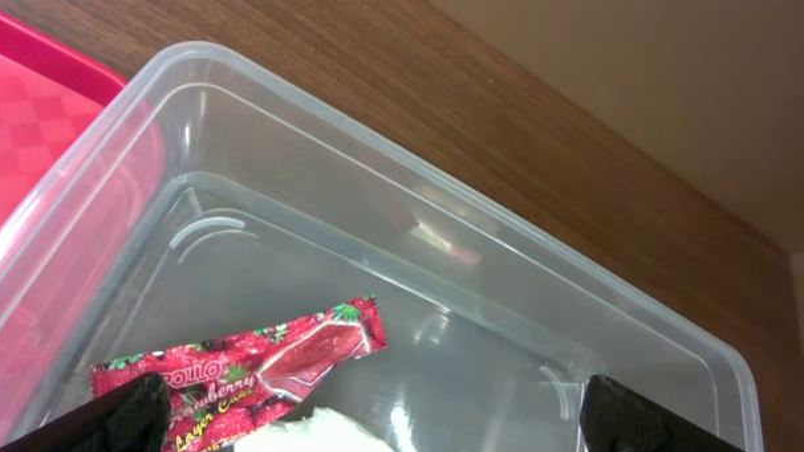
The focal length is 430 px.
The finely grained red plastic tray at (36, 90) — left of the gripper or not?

yes

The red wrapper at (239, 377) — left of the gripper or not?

yes

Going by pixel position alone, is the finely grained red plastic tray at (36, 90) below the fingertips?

No.

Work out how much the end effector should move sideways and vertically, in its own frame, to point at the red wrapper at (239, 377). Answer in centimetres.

The gripper should go 6.0 cm left and 6.2 cm down.

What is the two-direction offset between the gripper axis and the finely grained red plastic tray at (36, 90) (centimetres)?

It's 16.5 cm left and 5.0 cm up.

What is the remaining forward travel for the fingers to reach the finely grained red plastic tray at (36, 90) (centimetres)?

I'd say 14.4 cm.

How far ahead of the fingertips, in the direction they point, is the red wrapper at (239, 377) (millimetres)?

Looks like 73 mm.

